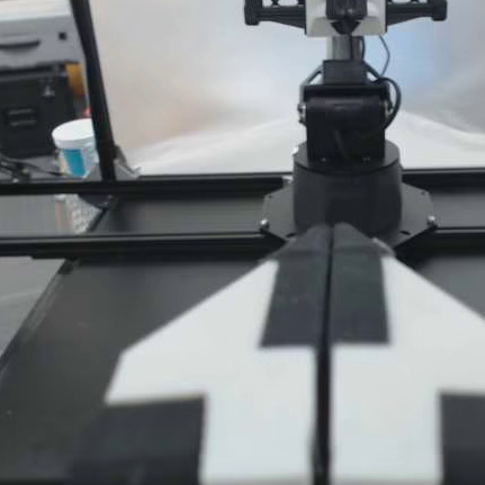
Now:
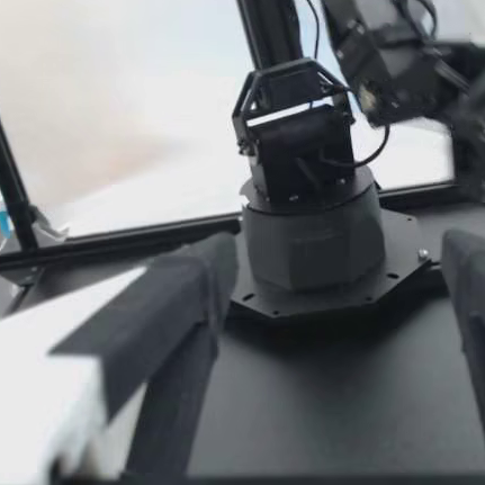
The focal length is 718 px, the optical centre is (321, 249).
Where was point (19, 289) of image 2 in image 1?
[98, 211]
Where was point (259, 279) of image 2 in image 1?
[299, 220]
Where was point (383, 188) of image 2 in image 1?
[404, 166]
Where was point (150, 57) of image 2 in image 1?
[226, 34]
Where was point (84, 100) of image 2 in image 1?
[168, 63]
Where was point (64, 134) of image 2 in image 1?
[148, 89]
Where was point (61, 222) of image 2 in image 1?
[135, 161]
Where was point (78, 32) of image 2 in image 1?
[171, 6]
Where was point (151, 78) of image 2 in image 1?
[225, 51]
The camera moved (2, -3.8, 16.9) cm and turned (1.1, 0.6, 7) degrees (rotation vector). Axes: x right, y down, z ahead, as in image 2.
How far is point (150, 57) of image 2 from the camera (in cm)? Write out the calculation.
Match in image 1: (226, 34)
Lens distortion: small
Without the rotation = (226, 34) rotated by (-1.1, -0.6, -7) degrees = (194, 62)
Shift in x = 194 - 150 = 44 px
Pixels from centre = 194 - 321 = -127 px
Depth = (focal length * move right - pixels from centre * move ahead) / shift = (718 * 2 - (-127) * 16.9) / 44 = (1436 - (-2146.3)) / 44 = 3582.3 / 44 = 81.4 cm
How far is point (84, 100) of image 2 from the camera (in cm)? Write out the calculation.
Match in image 1: (168, 63)
Lens distortion: small
Without the rotation = (168, 63) rotated by (-1.1, -0.6, -7) degrees = (140, 98)
Shift in x = 140 - 84 = 56 px
Pixels from centre = 140 - 321 = -181 px
Depth = (focal length * move right - pixels from centre * move ahead) / shift = (718 * 2 - (-181) * 16.9) / 56 = (1436 - (-3058.9)) / 56 = 4494.9 / 56 = 80.3 cm
